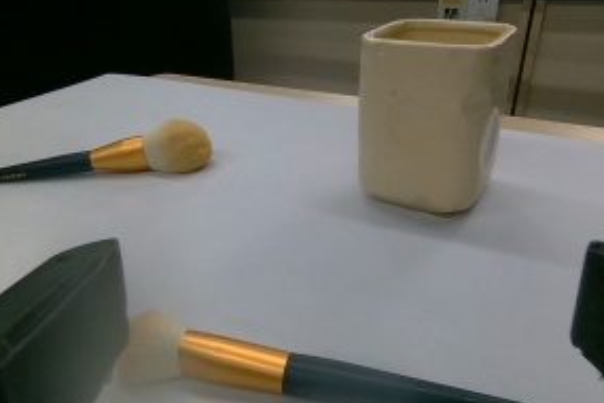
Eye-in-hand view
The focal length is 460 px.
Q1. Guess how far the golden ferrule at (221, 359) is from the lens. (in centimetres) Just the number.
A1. 19.0

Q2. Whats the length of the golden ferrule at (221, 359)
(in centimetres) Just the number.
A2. 4.5

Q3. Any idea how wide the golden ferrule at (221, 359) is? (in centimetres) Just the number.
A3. 1.8

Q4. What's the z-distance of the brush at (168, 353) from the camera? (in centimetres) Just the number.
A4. 19.2

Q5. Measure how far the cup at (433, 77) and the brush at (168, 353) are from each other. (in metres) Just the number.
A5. 0.198

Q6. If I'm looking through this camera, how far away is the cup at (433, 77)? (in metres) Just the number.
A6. 0.258

